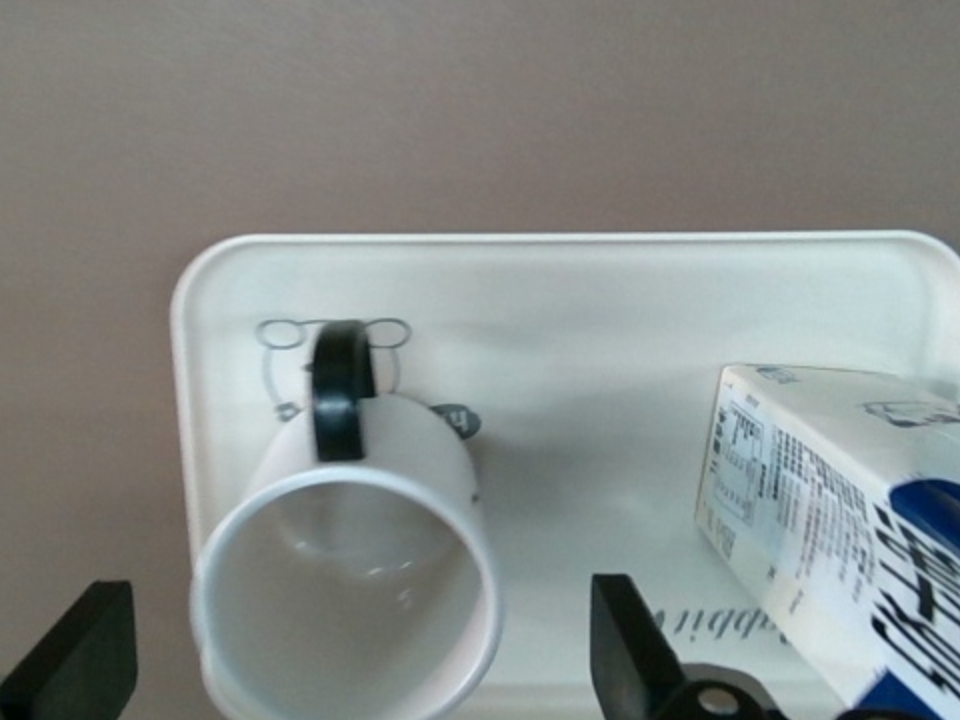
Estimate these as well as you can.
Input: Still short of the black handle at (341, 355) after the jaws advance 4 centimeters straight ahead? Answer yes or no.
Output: yes
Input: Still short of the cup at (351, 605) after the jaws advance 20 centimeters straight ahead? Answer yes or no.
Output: no
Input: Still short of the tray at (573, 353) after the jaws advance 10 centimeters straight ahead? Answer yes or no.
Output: yes
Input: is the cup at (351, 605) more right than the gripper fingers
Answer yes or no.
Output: no
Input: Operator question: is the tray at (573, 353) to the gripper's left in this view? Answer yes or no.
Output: no
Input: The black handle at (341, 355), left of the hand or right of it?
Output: left
